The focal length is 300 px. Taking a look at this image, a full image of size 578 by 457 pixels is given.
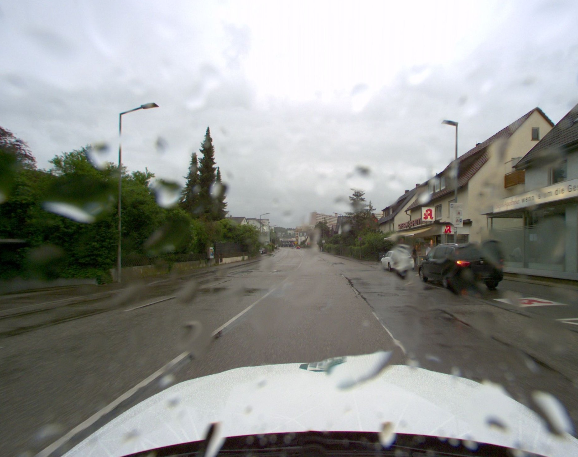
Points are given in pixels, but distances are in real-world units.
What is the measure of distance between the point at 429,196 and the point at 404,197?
53.6 ft

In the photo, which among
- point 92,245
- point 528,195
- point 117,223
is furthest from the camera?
point 117,223

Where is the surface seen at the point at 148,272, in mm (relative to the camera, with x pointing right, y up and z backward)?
(-8317, -2684, -19030)

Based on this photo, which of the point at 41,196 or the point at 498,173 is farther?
the point at 498,173

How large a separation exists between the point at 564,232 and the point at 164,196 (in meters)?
23.0

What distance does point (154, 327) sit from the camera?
20.6 ft

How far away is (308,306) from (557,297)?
23.0ft

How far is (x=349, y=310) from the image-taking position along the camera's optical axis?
733cm

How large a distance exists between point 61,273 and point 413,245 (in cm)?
2609

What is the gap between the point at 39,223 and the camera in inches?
554

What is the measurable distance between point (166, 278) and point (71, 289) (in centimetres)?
411

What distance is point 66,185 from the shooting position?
1753 centimetres

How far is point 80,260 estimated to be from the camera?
14.8m

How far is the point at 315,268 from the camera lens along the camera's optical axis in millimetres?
24729

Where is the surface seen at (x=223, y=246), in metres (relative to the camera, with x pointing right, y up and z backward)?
(-7.64, -2.24, -37.24)

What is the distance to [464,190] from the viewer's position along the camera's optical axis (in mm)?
21991

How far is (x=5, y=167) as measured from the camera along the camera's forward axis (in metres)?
16.8

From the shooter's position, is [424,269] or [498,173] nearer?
[424,269]

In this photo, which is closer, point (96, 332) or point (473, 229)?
point (96, 332)

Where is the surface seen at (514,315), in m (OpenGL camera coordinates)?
(5.06, -1.92, -6.10)

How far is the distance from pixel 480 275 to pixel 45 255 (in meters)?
18.4

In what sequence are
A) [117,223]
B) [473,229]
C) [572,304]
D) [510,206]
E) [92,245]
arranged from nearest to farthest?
[572,304], [510,206], [92,245], [117,223], [473,229]

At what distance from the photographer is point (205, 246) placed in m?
30.0
